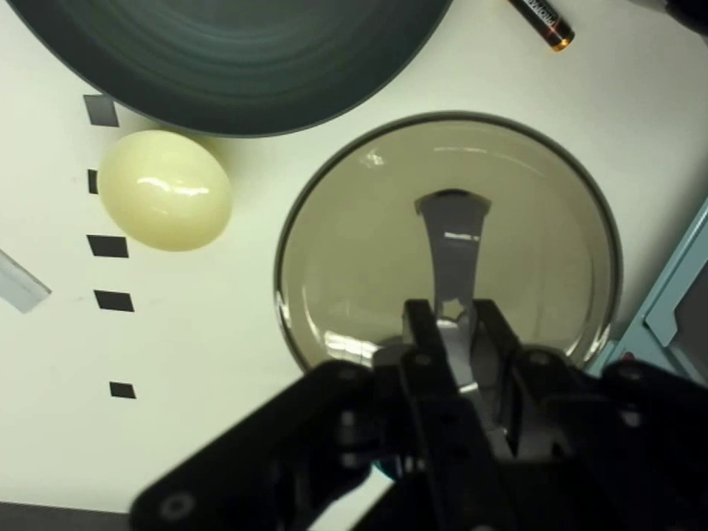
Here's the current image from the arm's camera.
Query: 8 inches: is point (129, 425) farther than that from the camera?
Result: Yes
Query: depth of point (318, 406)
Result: About 4.3 inches.
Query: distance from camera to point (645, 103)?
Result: Point (645, 103) sits about 13.2 inches away.
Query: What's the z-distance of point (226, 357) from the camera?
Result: Depth: 17.6 inches.
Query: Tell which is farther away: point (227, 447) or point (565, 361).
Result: Looks like point (565, 361).
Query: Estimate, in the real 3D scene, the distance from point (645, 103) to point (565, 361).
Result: Close to 10.7 inches.
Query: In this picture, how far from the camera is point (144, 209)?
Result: 13.6 inches.
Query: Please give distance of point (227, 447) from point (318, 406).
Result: About 0.8 inches.
